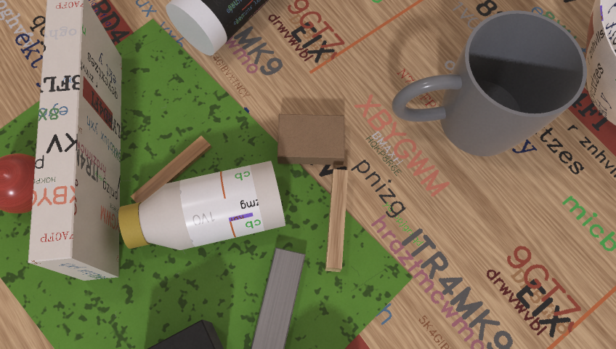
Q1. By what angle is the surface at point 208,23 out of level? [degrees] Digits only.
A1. 45

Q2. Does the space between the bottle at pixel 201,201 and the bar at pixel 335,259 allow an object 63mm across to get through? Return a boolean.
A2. False

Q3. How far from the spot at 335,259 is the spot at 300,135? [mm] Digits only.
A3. 97

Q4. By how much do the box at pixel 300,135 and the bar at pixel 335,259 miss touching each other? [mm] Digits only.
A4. 9

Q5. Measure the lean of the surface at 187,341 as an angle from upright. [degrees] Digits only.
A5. 90

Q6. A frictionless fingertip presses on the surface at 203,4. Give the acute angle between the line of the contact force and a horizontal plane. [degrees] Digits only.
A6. 73

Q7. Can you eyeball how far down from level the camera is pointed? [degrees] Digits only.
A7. 71

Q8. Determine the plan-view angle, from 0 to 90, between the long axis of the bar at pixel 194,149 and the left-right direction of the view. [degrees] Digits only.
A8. 45

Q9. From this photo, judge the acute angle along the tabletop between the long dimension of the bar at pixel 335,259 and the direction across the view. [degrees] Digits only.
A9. 85

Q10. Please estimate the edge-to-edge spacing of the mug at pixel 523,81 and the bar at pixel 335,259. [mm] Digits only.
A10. 53

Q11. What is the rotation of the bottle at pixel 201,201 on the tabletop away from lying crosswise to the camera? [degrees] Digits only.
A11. 14

